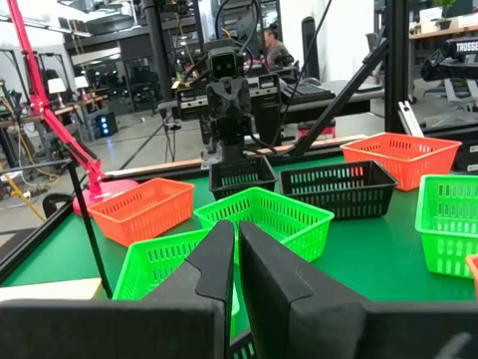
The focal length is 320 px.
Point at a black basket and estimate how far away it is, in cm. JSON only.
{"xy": [334, 180], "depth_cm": 55.8}
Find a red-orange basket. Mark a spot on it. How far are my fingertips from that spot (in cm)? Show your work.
Where the fingertips would meet: at (232, 238), depth ≈ 11.0 cm
Red-orange basket: at (143, 212), depth ≈ 49.4 cm
Forward = object depth − fingertip depth = 49.4 − 11.0 = 38.4 cm
Right of the fingertips ≈ -10.0 cm
Down from the fingertips ≈ 2.7 cm
Distance = √(forward² + right² + down²) = √(38.4² + (-10.0)² + 2.7²) = 39.8 cm
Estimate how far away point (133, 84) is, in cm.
422.5
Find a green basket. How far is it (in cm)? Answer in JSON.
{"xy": [466, 223], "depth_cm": 40.1}
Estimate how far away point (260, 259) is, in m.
0.076
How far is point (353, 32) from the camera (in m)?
3.277
